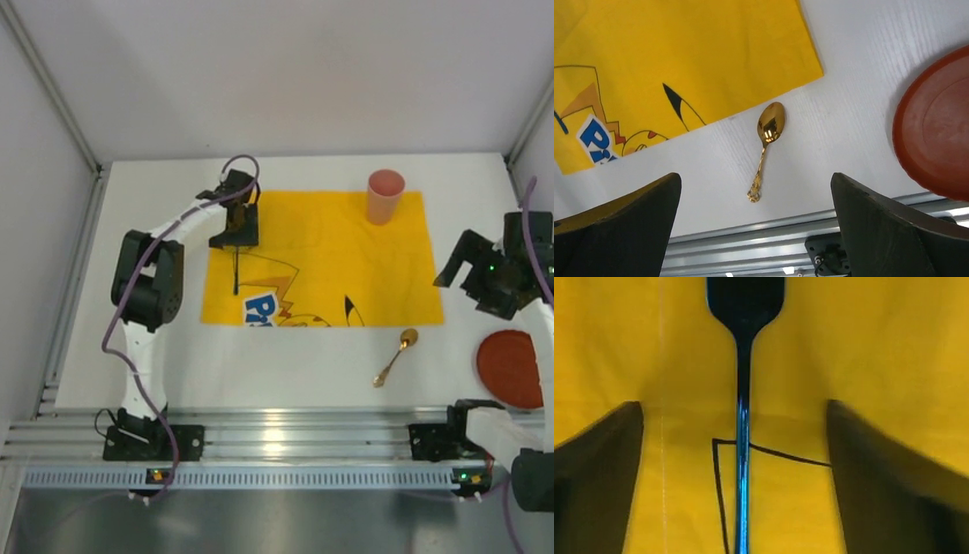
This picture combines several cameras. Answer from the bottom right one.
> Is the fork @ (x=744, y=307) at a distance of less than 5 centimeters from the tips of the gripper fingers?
Yes
